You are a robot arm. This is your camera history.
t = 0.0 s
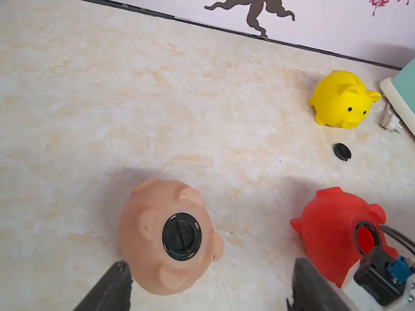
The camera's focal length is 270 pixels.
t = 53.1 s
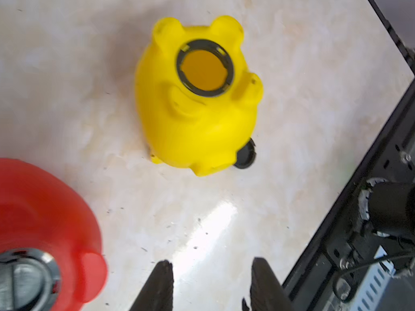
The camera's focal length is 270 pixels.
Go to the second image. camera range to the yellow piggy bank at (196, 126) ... 19.4 cm.
